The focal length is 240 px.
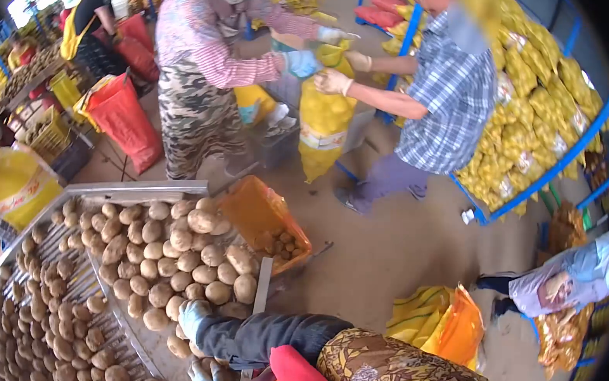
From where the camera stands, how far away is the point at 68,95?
108.6 cm

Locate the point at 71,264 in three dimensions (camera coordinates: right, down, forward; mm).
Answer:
(-707, 221, 434)

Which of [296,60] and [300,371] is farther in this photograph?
[296,60]

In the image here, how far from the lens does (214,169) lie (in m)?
1.46

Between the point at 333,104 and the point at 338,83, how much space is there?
93mm

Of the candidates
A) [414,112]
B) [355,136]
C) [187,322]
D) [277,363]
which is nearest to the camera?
[277,363]

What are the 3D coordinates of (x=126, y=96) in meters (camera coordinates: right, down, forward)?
(-0.923, -0.527, 0.933)

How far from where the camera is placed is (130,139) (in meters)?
1.21

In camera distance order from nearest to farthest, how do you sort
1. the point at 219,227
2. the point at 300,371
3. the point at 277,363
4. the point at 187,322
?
the point at 300,371, the point at 277,363, the point at 187,322, the point at 219,227

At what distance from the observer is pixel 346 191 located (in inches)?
57.27

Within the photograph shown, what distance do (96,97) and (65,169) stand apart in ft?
3.04

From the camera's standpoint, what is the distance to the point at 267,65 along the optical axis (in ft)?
1.93

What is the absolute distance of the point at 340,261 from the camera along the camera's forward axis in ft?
4.66

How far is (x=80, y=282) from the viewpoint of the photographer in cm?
44.2

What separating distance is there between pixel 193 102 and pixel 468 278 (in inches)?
71.44

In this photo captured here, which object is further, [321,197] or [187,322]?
[321,197]

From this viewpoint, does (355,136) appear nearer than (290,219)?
No

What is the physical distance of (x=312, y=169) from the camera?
1152mm

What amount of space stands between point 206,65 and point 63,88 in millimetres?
1923

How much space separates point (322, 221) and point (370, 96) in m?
0.98

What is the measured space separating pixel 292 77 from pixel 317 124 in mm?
533

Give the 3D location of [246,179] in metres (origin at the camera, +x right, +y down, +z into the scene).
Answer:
(-0.181, -0.034, 0.731)

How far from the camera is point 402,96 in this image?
1.955 feet
